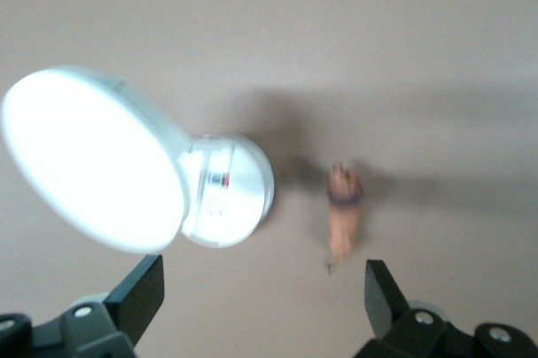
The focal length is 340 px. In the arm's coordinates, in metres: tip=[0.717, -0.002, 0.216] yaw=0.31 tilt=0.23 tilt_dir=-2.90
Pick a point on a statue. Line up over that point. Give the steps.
Statue: at (343, 212)
Where the gripper would land: (323, 191)
Gap right in the image ≈ 0.027 m
Gap up in the image ≈ -0.005 m
Image right, in the arm's axes = (cos(yaw), sin(yaw)) = (cos(0.31), sin(0.31)) = (0.952, 0.305)
Image up, in the arm's axes = (-sin(yaw), cos(yaw)) = (-0.305, 0.952)
Move = gap right · image right + gap up · image up = 0.027 · (0.952, 0.305) + (-0.005) · (-0.305, 0.952) = (0.027, 0.003) m
New position = tip + move = (0.717, -0.002) + (0.027, 0.003) = (0.744, 0.001) m
Distance to move = √(0.027² + 0.003²) = 0.027 m
Lined up before moving (within 0.02 m)? 0.027 ≥ 0.02, so no
